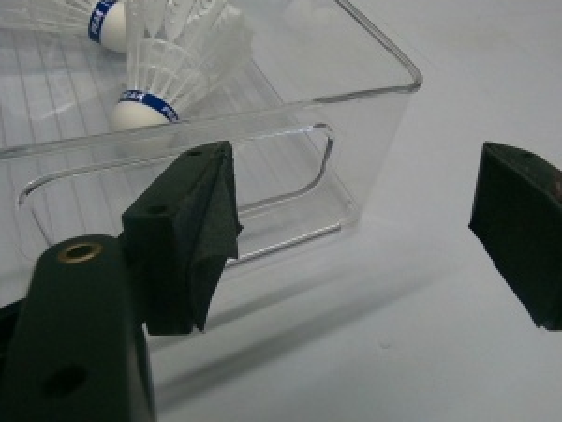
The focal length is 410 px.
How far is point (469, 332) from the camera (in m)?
0.162
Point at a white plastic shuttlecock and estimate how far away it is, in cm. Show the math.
Pixel: (190, 34)
Endpoints: (127, 47), (242, 65)
Apparent size = √((242 - 127)² + (65 - 47)²) = 116 px
Actual size ≈ 5.3 cm
Distance = focal length × actual size / apparent size = 410 × 5.3 / 116 = 18.7 cm
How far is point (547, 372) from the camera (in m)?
0.158
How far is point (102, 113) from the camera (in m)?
0.199
